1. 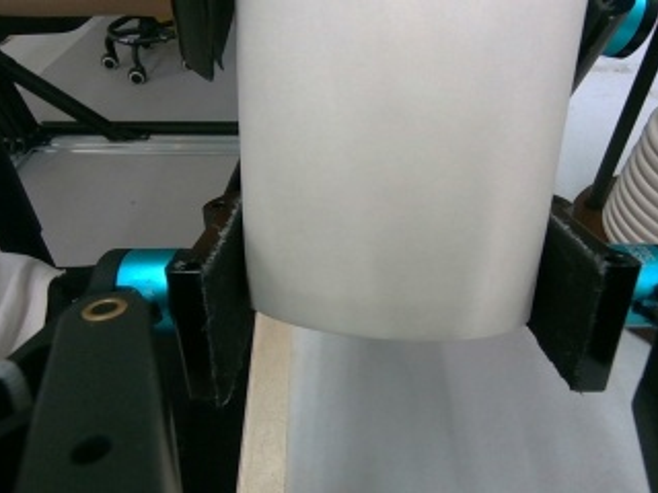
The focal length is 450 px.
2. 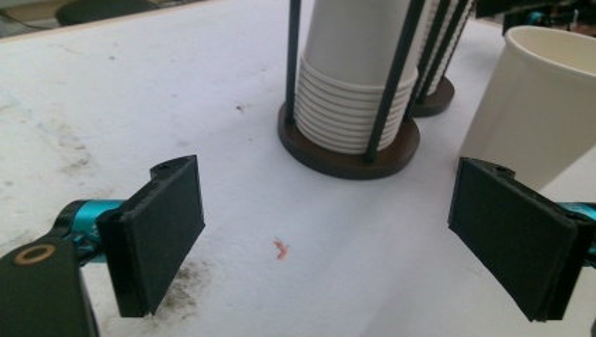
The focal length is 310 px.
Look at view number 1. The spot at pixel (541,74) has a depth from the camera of 7.1 cm.
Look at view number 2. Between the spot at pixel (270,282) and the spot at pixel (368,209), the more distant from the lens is the spot at pixel (368,209).
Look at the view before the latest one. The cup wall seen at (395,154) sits 7.0 cm from the camera.
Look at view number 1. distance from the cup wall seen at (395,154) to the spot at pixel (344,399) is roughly 11.4 cm
